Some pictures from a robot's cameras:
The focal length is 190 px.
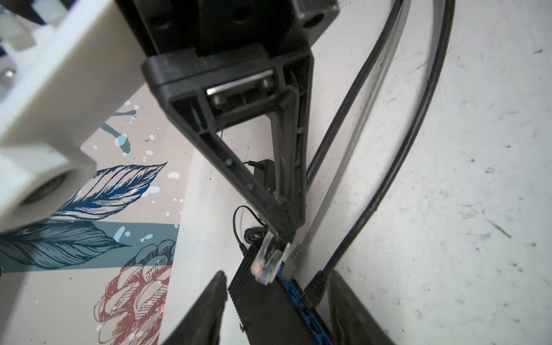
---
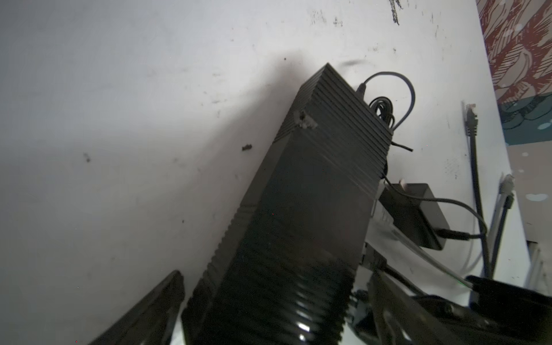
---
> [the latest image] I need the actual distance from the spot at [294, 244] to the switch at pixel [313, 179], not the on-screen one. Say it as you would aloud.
three centimetres
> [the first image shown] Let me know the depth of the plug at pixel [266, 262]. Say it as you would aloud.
ten centimetres
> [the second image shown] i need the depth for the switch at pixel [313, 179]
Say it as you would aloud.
ten centimetres
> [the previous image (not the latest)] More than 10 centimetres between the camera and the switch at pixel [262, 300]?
yes
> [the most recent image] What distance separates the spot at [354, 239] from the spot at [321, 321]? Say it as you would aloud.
four centimetres
